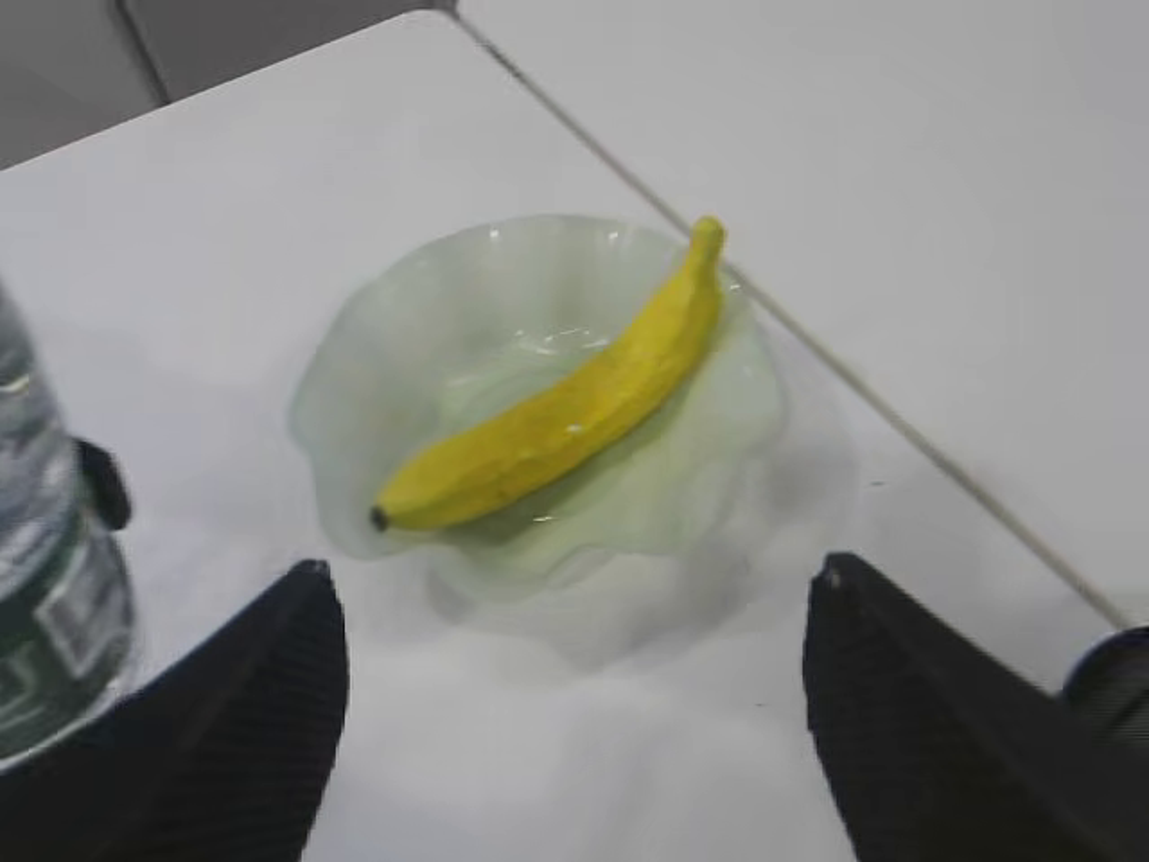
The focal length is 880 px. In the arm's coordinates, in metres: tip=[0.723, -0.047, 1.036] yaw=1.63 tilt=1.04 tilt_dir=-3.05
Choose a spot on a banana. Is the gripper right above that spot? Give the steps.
Banana: at (566, 406)
Going straight down, the gripper lands at: (600, 860)
Offset right in the image ≈ -0.010 m
Offset up in the image ≈ 0.189 m
Image right, in the arm's axes = (cos(yaw), sin(yaw)) = (cos(1.63), sin(1.63)) = (-0.059, 0.998)
Image up, in the arm's axes = (-sin(yaw), cos(yaw)) = (-0.998, -0.059)
Move = offset right × image right + offset up × image up = -0.010 × (-0.059, 0.998) + 0.189 × (-0.998, -0.059) = (-0.188, -0.021) m
Goal = tip + move = (0.723, -0.047) + (-0.188, -0.021) = (0.535, -0.068) m
Distance to move = √((-0.188)² + (-0.021)²) = 0.189 m
Lined up (within 0.02 m)? 0.189 ≥ 0.02, so no
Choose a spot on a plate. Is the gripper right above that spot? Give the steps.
Plate: at (359, 361)
Going straight down, the gripper lands at: (600, 860)
Offset right in the image ≈ -0.115 m
Offset up in the image ≈ 0.224 m
Image right, in the arm's axes = (cos(yaw), sin(yaw)) = (cos(1.63), sin(1.63)) = (-0.059, 0.998)
Image up, in the arm's axes = (-sin(yaw), cos(yaw)) = (-0.998, -0.059)
Move = offset right × image right + offset up × image up = -0.115 × (-0.059, 0.998) + 0.224 × (-0.998, -0.059) = (-0.217, -0.128) m
Goal = tip + move = (0.723, -0.047) + (-0.217, -0.128) = (0.506, -0.175) m
Distance to move = √((-0.217)² + (-0.128)²) = 0.252 m
Lined up (within 0.02 m)? 0.252 ≥ 0.02, so no
